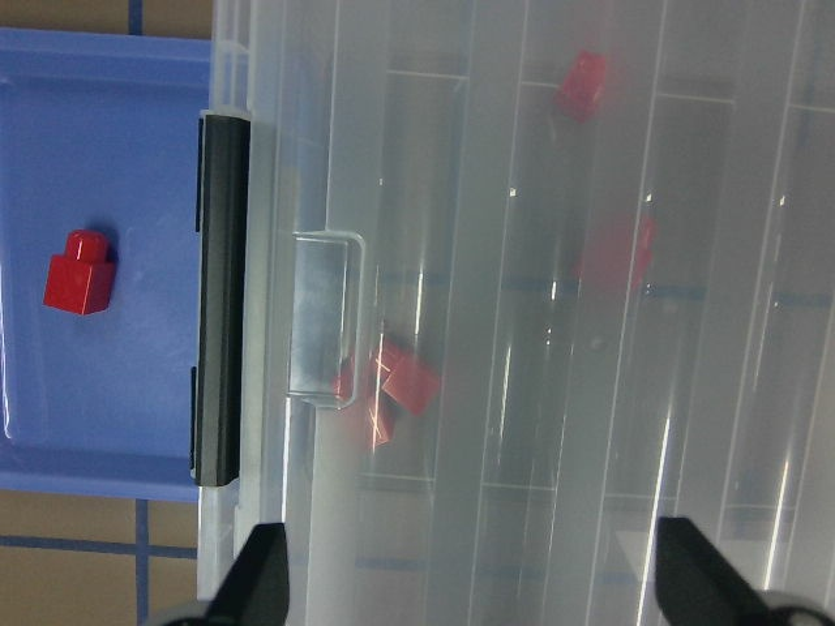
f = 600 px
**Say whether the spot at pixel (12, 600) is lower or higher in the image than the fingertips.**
In the image, the spot at pixel (12, 600) appears lower than the fingertips.

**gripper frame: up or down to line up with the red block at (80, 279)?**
Go up.

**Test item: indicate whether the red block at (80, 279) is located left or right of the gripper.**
I'm going with left.

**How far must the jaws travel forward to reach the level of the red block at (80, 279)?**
It's 0.276 meters.

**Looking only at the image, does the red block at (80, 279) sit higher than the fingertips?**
Yes.

